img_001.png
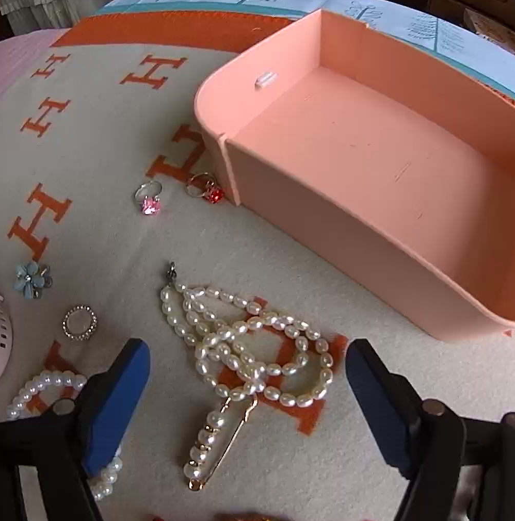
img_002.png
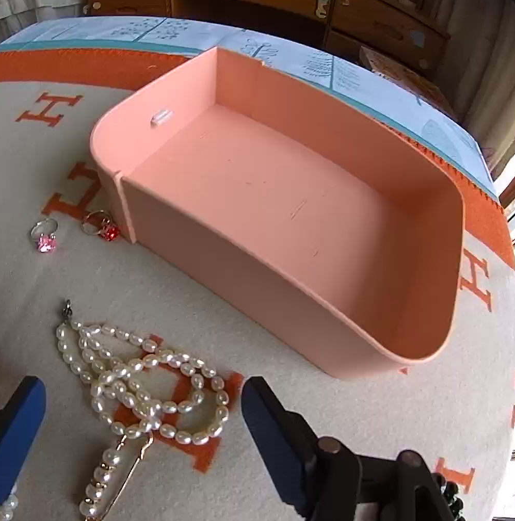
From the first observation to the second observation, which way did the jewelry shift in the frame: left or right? left
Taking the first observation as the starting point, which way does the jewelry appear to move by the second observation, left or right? left
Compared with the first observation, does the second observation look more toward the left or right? right
